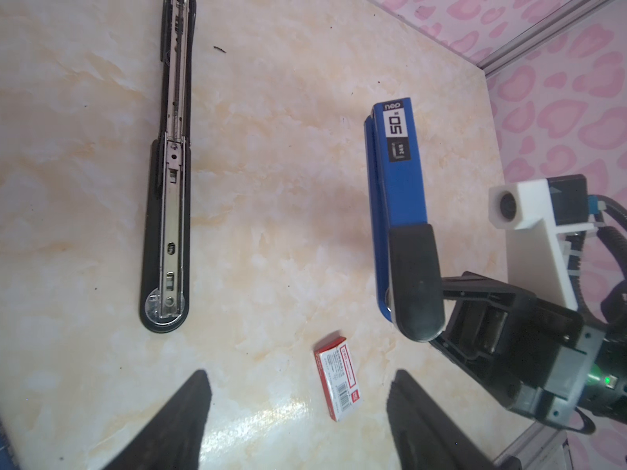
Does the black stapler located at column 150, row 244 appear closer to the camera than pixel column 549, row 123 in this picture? Yes.
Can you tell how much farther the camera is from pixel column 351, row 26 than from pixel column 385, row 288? Approx. 21.6 cm.
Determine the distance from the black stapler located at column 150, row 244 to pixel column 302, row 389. Approx. 19.7 cm.
